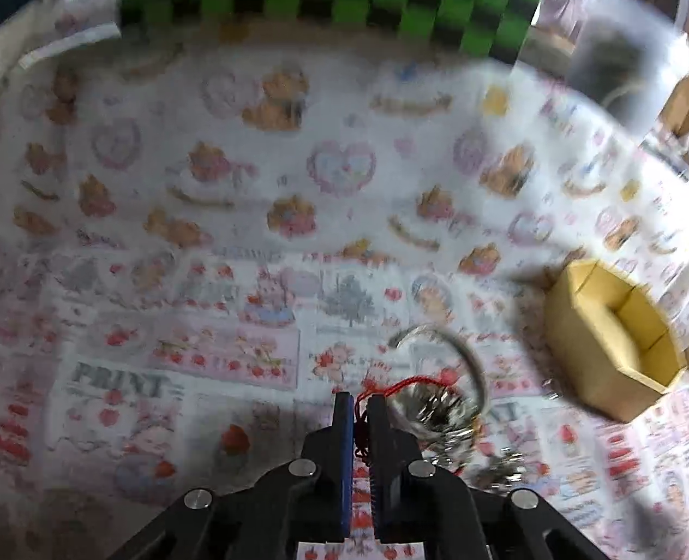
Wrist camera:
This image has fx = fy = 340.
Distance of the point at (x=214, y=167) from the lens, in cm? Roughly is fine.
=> 16
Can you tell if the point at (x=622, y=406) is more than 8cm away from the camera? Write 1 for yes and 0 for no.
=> 1
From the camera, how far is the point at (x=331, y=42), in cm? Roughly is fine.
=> 12
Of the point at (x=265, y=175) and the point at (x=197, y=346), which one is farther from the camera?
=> point at (x=265, y=175)
